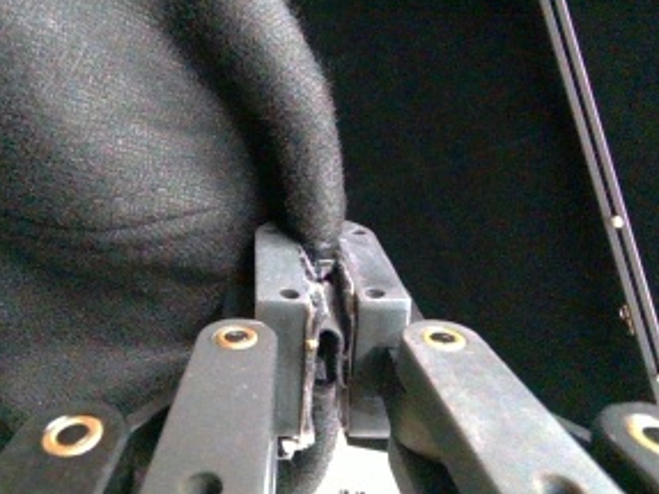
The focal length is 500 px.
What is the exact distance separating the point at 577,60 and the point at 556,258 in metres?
0.403

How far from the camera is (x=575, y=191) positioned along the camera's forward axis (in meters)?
1.089

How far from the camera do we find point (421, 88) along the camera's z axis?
112.3cm

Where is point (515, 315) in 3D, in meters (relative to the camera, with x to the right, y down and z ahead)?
(0.415, 0.155, 1.190)

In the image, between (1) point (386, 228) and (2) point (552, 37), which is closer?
(2) point (552, 37)

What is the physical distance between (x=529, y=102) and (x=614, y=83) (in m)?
0.145

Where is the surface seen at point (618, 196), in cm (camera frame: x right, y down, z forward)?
(56.2, -10.0, 104.8)

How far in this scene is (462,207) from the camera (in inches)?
45.91

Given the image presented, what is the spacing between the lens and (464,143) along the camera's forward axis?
1.129 m

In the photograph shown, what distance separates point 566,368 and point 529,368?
0.241ft

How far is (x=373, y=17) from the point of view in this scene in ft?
3.655

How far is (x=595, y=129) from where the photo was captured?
1.032 meters

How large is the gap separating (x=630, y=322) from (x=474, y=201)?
0.395 m

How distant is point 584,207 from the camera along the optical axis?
43.04 inches

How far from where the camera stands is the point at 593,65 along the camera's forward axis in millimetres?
1005

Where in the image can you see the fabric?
[14, 191]
